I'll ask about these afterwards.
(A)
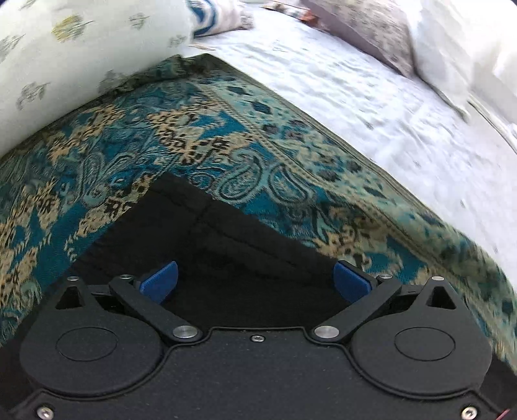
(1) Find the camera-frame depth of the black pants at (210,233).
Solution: 16.0 centimeters.
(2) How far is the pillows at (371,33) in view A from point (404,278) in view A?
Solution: 63.0 centimeters.
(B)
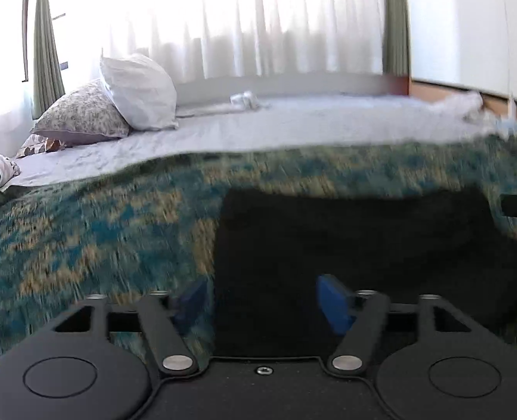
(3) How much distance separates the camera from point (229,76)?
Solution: 156.4 centimeters.
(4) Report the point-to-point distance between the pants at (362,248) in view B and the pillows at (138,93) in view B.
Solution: 98.7 centimeters.
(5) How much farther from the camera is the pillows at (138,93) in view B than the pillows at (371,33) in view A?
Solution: 47.7 centimeters.
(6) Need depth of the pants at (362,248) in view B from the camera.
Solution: 28.1 centimeters.
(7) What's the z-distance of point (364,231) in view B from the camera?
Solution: 30.6 centimeters.
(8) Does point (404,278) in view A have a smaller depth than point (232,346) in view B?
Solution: Yep.
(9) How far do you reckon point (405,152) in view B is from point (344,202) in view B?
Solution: 34.8 centimeters.
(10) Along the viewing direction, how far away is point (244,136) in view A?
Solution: 24.0 centimeters.
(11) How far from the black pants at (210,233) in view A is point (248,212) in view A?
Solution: 4.0 centimeters.
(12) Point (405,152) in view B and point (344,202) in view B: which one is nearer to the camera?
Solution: Point (344,202) in view B.
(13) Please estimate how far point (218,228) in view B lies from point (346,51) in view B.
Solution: 172.9 centimeters.
